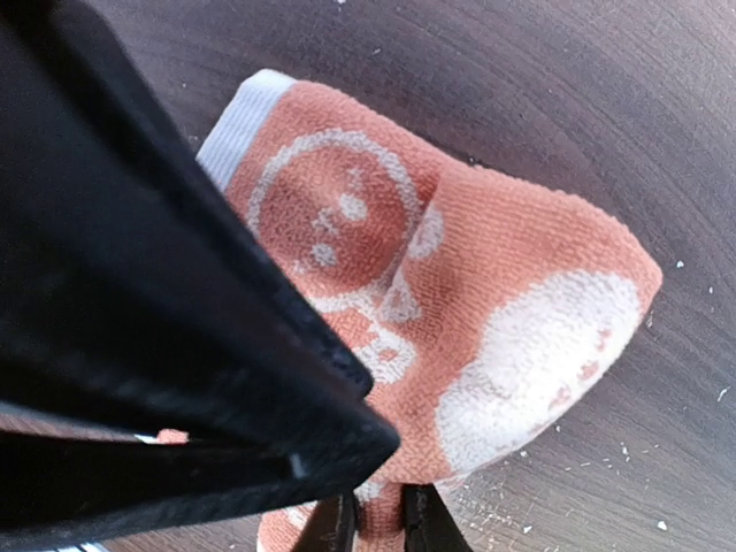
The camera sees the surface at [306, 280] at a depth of 11 cm.
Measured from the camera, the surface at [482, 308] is 7 cm away.
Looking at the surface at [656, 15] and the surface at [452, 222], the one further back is the surface at [656, 15].
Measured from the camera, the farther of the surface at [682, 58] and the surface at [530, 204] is the surface at [682, 58].
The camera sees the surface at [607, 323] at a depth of 6 cm.
